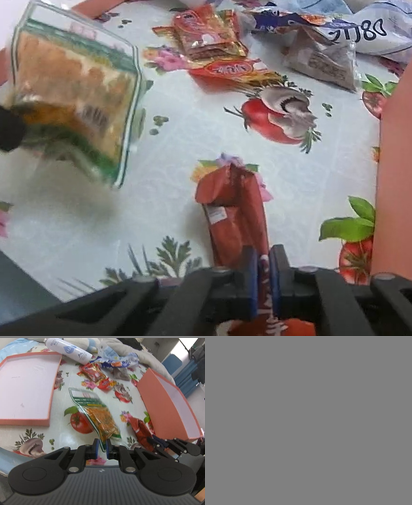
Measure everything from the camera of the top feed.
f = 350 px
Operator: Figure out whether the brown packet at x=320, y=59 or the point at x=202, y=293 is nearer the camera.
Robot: the point at x=202, y=293
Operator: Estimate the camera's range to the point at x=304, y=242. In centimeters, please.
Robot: about 22.1 cm
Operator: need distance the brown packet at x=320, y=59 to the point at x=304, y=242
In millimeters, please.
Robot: about 239 mm
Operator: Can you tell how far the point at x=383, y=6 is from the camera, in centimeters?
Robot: about 41.7 cm
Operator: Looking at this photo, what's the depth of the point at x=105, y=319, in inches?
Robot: about 2.7 in
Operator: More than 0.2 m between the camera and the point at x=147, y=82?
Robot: yep
